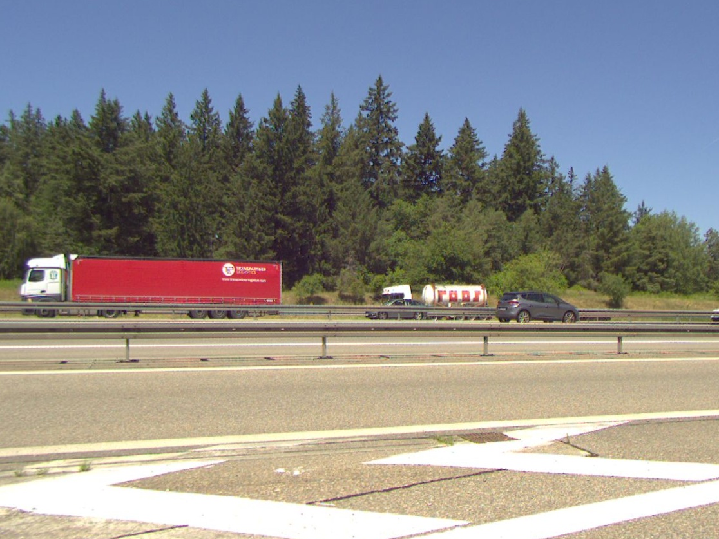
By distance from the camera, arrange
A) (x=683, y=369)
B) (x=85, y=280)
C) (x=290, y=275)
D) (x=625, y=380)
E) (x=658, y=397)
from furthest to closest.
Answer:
1. (x=290, y=275)
2. (x=85, y=280)
3. (x=683, y=369)
4. (x=625, y=380)
5. (x=658, y=397)

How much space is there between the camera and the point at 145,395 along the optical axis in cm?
785

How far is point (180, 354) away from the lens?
1314 cm

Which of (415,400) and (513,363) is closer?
(415,400)

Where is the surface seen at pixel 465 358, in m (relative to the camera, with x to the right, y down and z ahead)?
(2.13, 1.71, 12.69)

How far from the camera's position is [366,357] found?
41.4 ft

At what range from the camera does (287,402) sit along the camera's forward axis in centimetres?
752

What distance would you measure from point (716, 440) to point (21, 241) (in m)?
86.6

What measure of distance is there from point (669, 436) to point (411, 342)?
11.3m

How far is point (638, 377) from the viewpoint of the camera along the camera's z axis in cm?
1070

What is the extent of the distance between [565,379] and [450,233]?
6968 cm

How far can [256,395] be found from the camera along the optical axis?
26.3 feet

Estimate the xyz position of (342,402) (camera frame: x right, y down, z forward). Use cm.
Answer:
(-21, 157, 775)

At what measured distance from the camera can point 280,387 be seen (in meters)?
8.70

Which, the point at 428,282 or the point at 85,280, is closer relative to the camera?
the point at 85,280

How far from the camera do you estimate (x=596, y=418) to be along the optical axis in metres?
7.04

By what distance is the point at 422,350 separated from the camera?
1475 centimetres

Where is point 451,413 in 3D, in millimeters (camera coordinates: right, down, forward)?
(1025, 1548, 7057)

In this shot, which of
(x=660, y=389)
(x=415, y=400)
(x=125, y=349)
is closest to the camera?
(x=415, y=400)

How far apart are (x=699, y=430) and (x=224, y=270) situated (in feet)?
128

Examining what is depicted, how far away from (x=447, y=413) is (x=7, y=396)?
5249mm

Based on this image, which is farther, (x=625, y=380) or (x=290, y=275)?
(x=290, y=275)

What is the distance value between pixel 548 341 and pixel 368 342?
18.0ft
